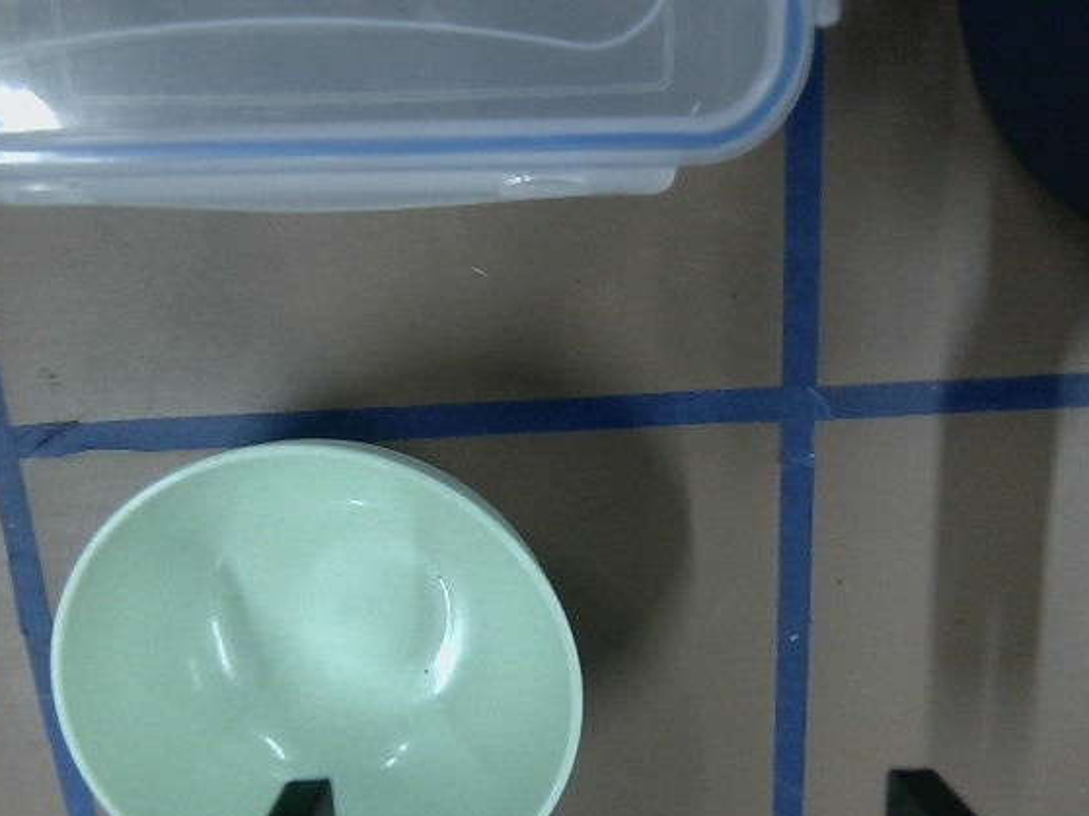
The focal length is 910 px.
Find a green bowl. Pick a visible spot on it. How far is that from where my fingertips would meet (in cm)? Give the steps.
Where the fingertips would meet: pixel (604, 793), depth ~ 16.0 cm
Green bowl: pixel (302, 608), depth ~ 28.0 cm
Ahead = object depth - fingertip depth = 28.0 - 16.0 = 12.0 cm
Right of the fingertips ~ -8.4 cm
Down from the fingertips ~ -1.4 cm
Total distance = sqrt(ahead**2 + right**2 + down**2) = sqrt(12.0**2 + (-8.4)**2 + (-1.4)**2) = 14.7 cm
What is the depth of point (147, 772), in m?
0.252
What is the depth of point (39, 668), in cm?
29.2
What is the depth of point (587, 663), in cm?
28.5
